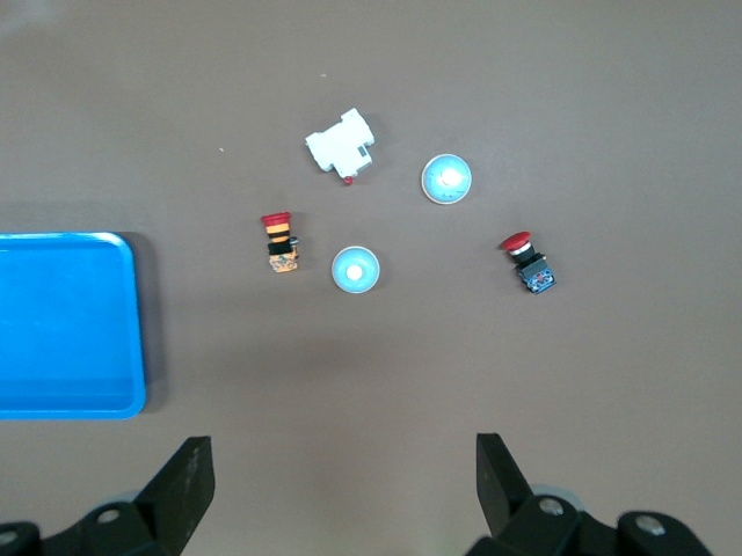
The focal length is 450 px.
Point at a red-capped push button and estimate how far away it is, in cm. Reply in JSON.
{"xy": [526, 264], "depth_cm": 57.9}
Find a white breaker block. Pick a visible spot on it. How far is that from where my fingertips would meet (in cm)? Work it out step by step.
Where the fingertips would meet: pixel (344, 443), depth ≈ 16.4 cm
White breaker block: pixel (343, 148), depth ≈ 56.2 cm
Forward = object depth - fingertip depth = 56.2 - 16.4 = 39.8 cm
Right of the fingertips ≈ -2.7 cm
Down from the fingertips ≈ -22.4 cm
Distance = sqrt(forward^2 + right^2 + down^2) = sqrt(39.8^2 + (-2.7)^2 + (-22.4)^2) = 45.8 cm
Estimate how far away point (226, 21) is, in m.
0.578
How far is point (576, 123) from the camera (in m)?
0.576
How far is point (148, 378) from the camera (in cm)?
65.0
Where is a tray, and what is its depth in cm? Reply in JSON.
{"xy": [70, 327], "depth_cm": 64.1}
